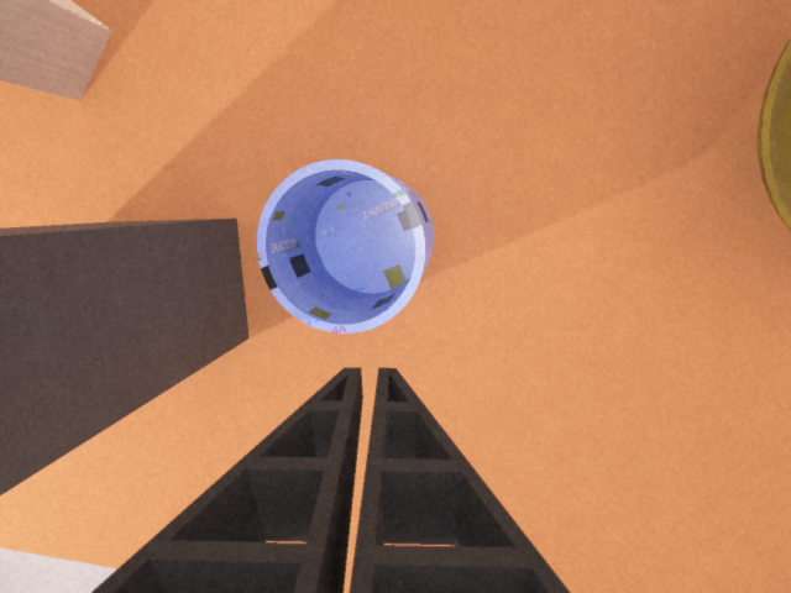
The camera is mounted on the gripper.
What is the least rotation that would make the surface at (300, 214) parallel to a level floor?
89 deg.
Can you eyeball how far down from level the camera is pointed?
75 deg.
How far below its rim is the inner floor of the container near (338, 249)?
4.8 centimetres.
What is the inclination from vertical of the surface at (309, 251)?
1 deg.
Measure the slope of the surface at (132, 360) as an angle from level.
90 deg.
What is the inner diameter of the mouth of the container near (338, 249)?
5.1 centimetres.
